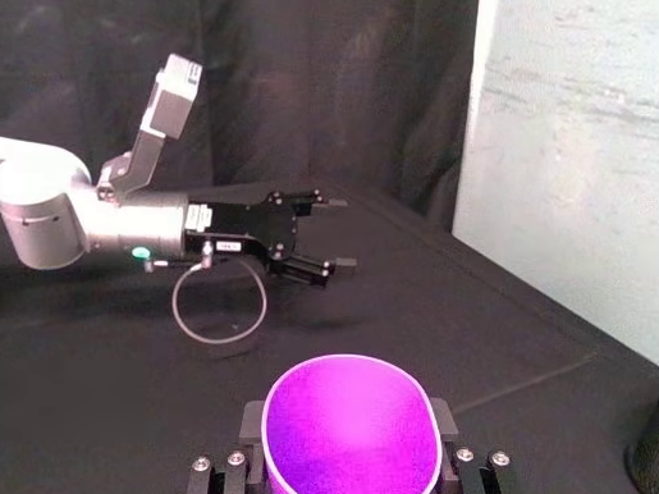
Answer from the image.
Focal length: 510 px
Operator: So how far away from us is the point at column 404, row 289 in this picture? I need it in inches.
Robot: 23.2 inches from the camera.
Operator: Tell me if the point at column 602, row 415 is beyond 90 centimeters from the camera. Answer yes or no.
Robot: no
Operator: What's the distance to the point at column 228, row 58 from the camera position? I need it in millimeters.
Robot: Maybe 811 millimeters.
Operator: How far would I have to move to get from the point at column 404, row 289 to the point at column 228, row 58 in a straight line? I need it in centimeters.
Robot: Around 48.7 centimeters, point to point.
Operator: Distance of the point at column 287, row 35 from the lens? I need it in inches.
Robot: It's roughly 32.7 inches from the lens.
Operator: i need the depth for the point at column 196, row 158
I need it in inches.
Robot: Looks like 33.1 inches.
